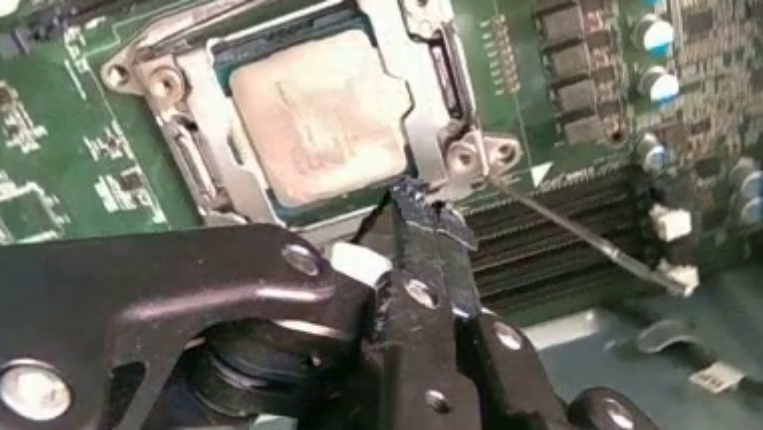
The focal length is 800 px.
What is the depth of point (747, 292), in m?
0.25
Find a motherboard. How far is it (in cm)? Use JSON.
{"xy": [29, 21], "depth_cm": 19.1}
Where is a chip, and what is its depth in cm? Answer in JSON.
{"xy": [318, 105], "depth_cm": 21.1}
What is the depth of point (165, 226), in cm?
23.8
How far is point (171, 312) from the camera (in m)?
0.09
